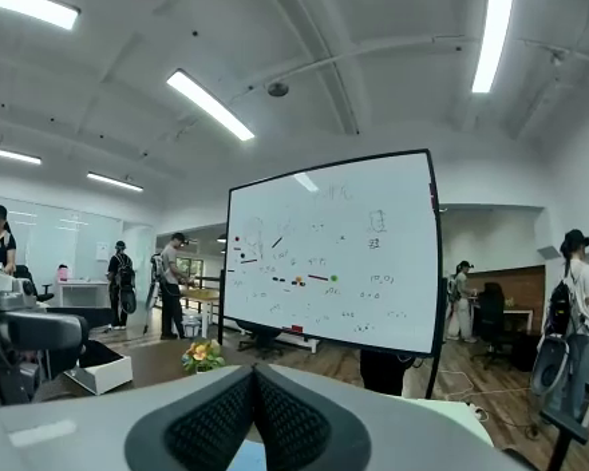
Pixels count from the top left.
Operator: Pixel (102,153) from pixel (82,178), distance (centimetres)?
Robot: about 88.5 cm
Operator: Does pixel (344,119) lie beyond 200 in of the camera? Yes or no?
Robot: no
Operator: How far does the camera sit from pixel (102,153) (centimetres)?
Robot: about 318.2 cm
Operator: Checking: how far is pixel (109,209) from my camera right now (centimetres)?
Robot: about 378.0 cm
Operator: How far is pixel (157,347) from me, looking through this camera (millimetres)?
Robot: about 709 mm
